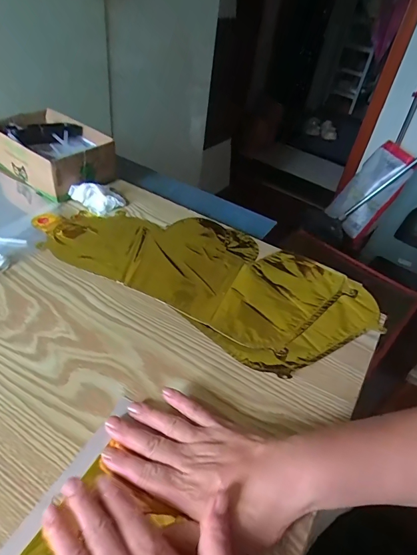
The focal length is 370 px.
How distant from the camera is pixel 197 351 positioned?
0.41 metres

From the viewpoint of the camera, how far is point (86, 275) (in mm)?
479

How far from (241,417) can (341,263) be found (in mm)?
744

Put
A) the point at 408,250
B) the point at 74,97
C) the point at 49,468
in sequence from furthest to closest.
1. the point at 408,250
2. the point at 74,97
3. the point at 49,468

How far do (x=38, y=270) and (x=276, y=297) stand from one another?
1.003 ft

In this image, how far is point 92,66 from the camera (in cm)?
101.9

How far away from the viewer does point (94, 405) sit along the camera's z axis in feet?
1.15

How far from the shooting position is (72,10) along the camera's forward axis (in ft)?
2.98

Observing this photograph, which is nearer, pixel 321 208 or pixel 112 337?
pixel 112 337

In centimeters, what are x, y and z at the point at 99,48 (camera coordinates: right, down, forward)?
(-27.7, -58.4, 95.4)

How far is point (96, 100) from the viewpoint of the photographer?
1.10 meters

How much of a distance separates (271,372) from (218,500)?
0.16 metres

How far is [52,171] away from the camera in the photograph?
0.56 m

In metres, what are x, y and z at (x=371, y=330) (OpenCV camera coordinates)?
(0.200, 0.065, 0.461)

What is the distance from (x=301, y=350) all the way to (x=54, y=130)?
0.53 metres

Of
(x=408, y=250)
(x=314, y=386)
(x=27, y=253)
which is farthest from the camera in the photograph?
(x=408, y=250)

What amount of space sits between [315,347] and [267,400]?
0.10 metres

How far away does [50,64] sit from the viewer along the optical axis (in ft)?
3.45

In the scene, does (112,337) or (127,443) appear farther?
(112,337)

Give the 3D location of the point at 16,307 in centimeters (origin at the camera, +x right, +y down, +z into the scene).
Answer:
(-21.9, 3.4, 42.7)

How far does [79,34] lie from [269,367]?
38.89 inches

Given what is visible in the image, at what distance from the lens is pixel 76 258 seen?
511 millimetres

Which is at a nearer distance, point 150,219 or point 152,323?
point 152,323
